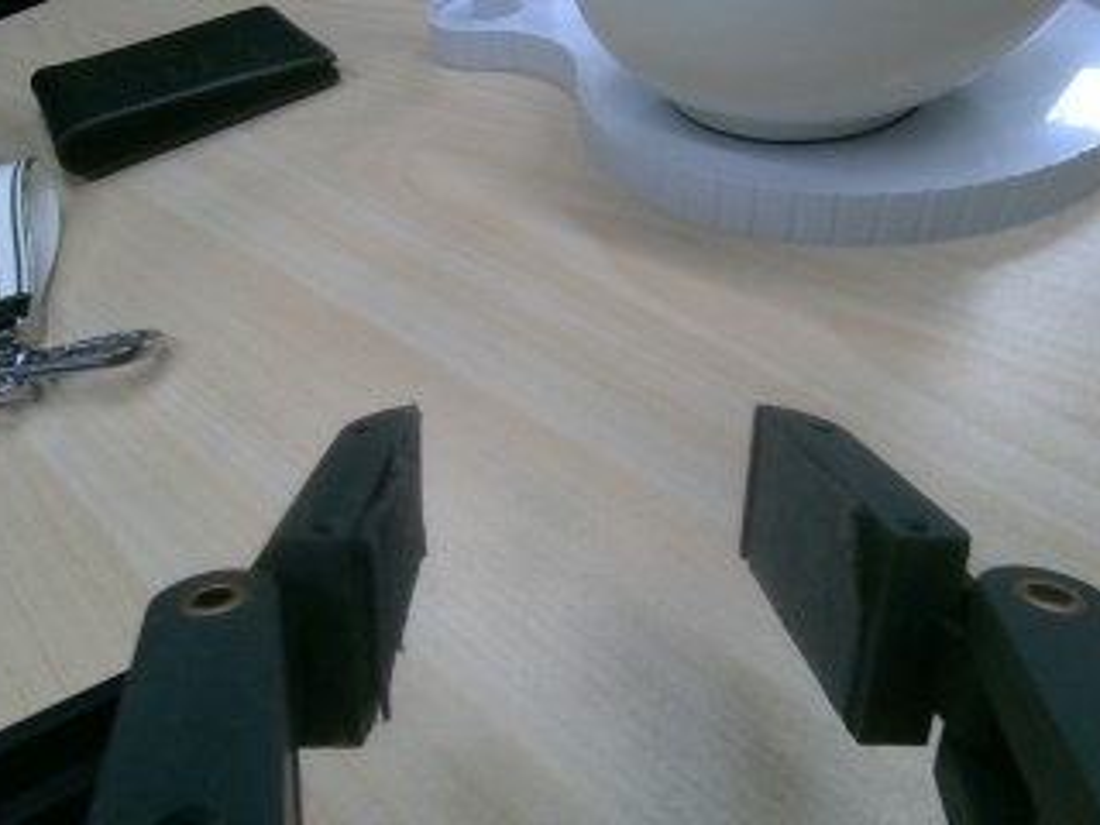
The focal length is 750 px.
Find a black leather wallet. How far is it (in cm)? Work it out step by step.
Pixel: (180, 84)
Endpoints: (49, 130), (316, 41)
Apparent span = sqrt((316 - 49)^2 + (130 - 41)^2) = 281 px
Physical span ≈ 11.0 cm
Distance from the camera = focal length * physical span / apparent span = 750 * 11.0 / 281 = 29.4 cm
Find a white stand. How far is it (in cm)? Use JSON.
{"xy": [857, 163], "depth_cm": 19.0}
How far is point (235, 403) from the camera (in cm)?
18.5
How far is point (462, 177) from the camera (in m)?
0.24
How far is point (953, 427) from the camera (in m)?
0.15
